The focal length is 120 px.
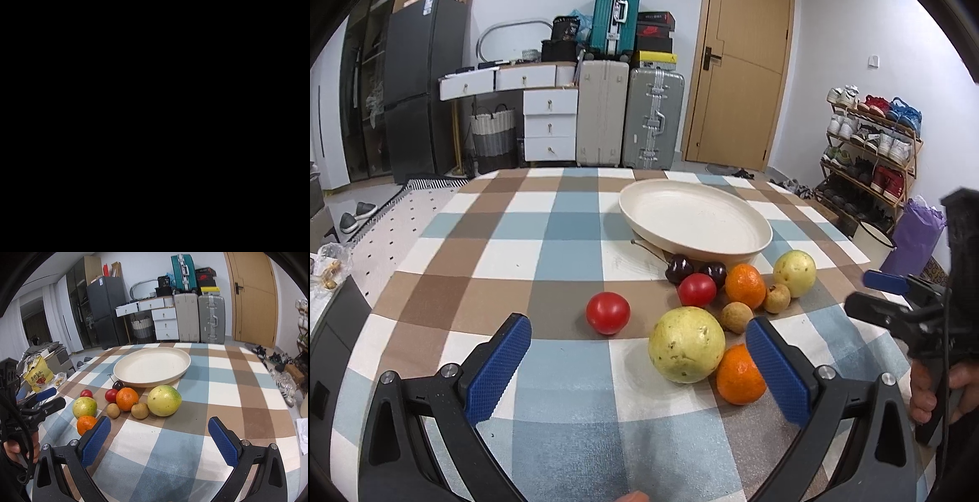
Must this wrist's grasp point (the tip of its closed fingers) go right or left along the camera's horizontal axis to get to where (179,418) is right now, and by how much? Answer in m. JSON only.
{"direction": "right", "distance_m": 0.036}

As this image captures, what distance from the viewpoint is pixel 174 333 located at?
6.023 ft

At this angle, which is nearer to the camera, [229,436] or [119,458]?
[229,436]

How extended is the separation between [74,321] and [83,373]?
10.782ft

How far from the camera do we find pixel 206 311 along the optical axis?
136.4 centimetres

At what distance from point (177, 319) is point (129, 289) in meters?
1.348

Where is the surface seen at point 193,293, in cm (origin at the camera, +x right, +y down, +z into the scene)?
(51.0, -140.3, 133.8)

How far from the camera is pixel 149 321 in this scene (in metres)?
1.901

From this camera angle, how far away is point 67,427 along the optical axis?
8.58 inches

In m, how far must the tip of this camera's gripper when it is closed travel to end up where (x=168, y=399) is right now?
0.068

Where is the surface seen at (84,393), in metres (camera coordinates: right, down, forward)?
(-0.204, 0.023, 0.273)

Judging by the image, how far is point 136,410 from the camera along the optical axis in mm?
210

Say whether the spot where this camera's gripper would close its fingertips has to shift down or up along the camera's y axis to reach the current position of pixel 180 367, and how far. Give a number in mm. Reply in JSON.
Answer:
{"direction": "up", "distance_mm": 87}

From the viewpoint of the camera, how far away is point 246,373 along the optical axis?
28.0 centimetres

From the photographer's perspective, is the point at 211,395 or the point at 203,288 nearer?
the point at 211,395

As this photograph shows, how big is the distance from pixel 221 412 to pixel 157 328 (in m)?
1.967

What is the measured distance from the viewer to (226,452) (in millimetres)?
67

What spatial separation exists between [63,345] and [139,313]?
5.041ft

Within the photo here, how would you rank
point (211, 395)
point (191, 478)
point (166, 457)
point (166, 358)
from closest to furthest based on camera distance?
point (191, 478) → point (166, 457) → point (211, 395) → point (166, 358)

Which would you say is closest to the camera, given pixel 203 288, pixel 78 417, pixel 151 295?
pixel 78 417

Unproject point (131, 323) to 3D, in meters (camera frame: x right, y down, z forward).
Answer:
(-0.564, -1.237, 2.115)

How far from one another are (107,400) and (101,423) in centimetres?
18.2

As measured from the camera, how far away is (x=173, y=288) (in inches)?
54.09

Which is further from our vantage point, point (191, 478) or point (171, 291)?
point (171, 291)

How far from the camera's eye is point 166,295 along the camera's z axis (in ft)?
4.864

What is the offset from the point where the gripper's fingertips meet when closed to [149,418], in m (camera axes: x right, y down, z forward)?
(-0.020, 0.028, 0.093)

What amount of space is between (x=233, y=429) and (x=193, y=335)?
5.988 feet
